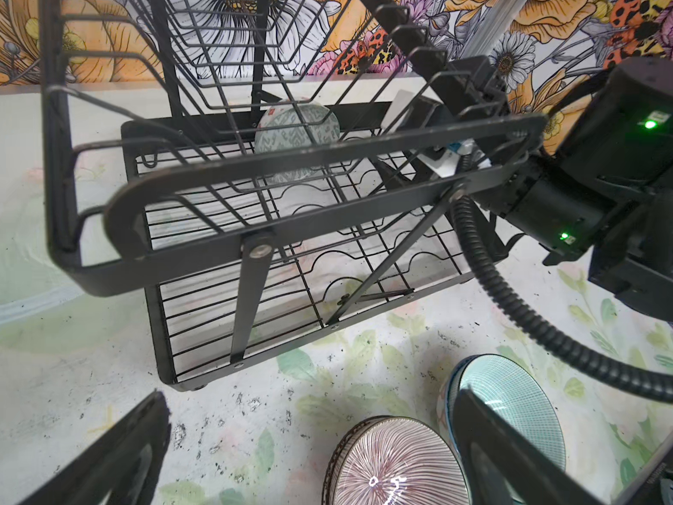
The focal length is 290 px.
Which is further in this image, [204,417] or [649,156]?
[204,417]

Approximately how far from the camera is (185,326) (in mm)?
296

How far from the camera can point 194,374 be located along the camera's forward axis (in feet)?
0.922

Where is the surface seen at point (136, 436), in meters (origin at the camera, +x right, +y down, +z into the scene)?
(-0.053, 0.045, 0.073)

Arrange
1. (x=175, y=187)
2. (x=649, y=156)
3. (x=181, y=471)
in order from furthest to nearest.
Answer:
(x=181, y=471)
(x=649, y=156)
(x=175, y=187)

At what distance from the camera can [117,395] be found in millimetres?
255

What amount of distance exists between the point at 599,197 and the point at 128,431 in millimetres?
291

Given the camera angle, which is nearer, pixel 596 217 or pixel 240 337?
pixel 240 337

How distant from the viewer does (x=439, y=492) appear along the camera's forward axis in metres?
0.256

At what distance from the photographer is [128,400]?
256 millimetres

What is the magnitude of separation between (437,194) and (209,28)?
1.600 feet

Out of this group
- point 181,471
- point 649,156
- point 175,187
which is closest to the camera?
point 175,187

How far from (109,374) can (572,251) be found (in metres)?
0.410

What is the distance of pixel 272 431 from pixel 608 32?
81.4cm

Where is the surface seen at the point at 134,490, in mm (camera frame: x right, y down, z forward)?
(-55, 60, 76)

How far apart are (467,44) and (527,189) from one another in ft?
2.201

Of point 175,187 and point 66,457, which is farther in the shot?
point 66,457

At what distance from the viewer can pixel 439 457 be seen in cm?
25.7

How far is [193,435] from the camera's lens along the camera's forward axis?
261mm

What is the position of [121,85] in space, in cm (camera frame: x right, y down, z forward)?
(-35.0, -25.4, 43.3)

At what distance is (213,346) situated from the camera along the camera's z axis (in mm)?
297

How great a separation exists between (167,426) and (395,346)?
30.4 centimetres

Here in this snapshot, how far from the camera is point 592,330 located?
1.565 ft
